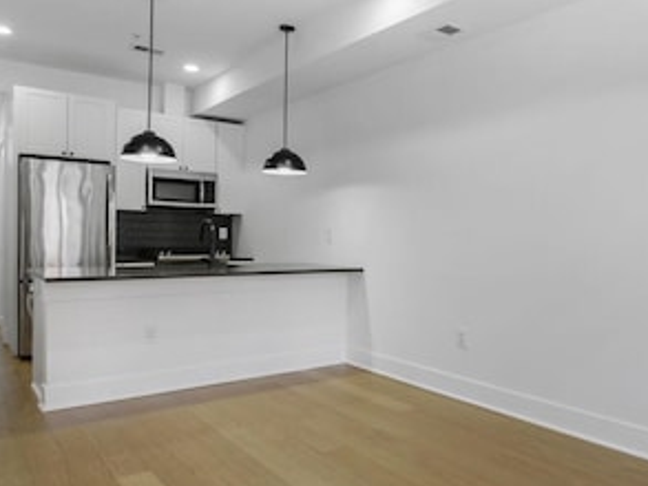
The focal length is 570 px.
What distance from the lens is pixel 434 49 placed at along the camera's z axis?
4138mm

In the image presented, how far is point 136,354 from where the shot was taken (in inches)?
166

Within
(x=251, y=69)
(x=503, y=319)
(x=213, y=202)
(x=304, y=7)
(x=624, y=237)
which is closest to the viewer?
(x=624, y=237)

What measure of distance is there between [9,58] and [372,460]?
5436 mm

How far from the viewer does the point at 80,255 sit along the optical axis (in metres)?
5.88

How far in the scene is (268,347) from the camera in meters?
4.76

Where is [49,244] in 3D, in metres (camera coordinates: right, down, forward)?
(-2.44, 0.01, 5.71)

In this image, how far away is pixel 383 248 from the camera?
15.5 ft

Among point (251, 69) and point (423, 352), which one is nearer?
point (423, 352)

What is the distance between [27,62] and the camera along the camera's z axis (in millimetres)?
6249

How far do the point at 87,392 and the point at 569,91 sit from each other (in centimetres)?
361

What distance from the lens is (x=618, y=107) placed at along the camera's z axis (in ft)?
9.67

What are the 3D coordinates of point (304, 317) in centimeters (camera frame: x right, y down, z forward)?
(-12, 63, 492)

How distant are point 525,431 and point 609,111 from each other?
192 centimetres

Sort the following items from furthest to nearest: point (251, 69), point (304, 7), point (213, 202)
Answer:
point (213, 202) → point (251, 69) → point (304, 7)

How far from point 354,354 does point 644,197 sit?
9.46ft

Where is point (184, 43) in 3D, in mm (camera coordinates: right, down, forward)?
(-1169, -1767, 5289)

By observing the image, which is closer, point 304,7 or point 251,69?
point 304,7

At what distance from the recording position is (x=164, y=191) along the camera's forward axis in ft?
21.4

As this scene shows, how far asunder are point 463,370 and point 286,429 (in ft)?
4.35

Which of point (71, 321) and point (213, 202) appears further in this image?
point (213, 202)

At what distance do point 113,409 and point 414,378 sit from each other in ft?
6.78

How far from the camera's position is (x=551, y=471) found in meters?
2.70
